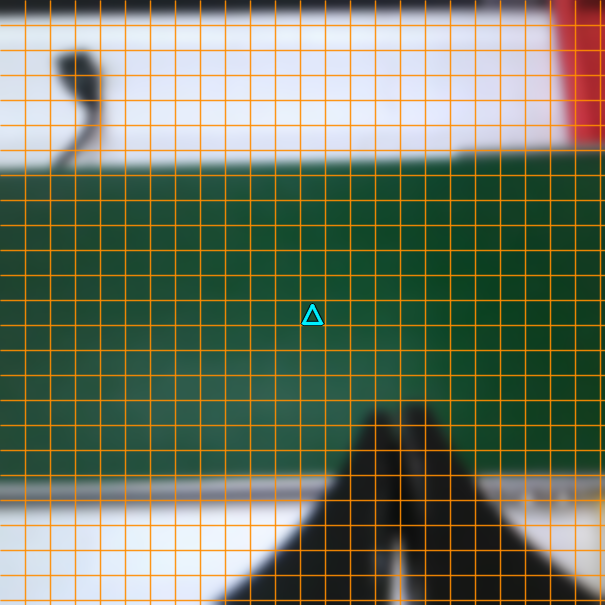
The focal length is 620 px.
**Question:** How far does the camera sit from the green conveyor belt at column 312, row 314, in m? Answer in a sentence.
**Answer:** Measured from the camera, the green conveyor belt at column 312, row 314 is 0.274 m away.

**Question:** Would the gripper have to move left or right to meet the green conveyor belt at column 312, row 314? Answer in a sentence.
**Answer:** The green conveyor belt at column 312, row 314 is positioned to the gripper's left.

